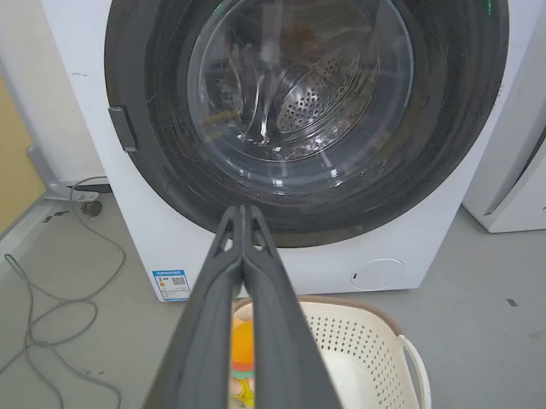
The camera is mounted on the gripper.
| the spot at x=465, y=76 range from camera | 0.34 m |
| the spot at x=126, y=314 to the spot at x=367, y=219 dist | 0.59 m |
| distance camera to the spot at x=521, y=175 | 0.72 m |
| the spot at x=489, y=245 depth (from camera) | 0.81 m |
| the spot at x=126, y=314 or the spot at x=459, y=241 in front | The spot at x=126, y=314 |
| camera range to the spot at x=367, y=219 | 0.46 m |
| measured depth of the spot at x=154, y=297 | 0.68 m |
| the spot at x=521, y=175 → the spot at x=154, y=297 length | 0.97 m |
